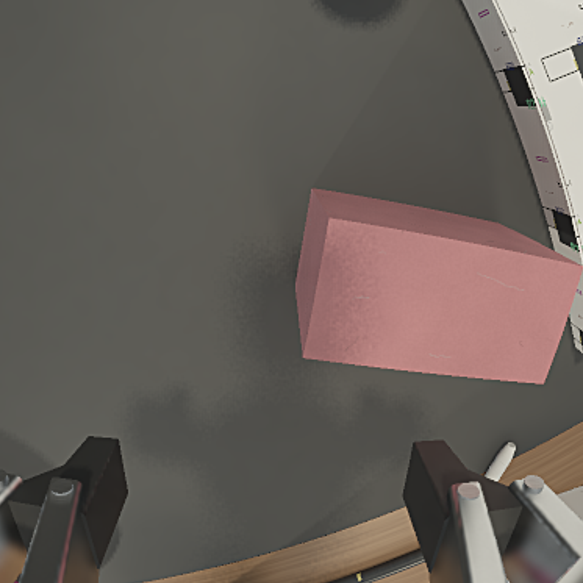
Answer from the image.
jaw tip to the pen seen at (361,577) distance = 0.181m
closer_to_gripper the plug seen at (500,461) or the block seen at (429,291) = the block
point (527,369) sideways distance from gripper = right by 0.078m
TCP to point (527,369) along tool axis = 0.027m
tool-frame up/down offset to point (527,369) = up by 0.012m
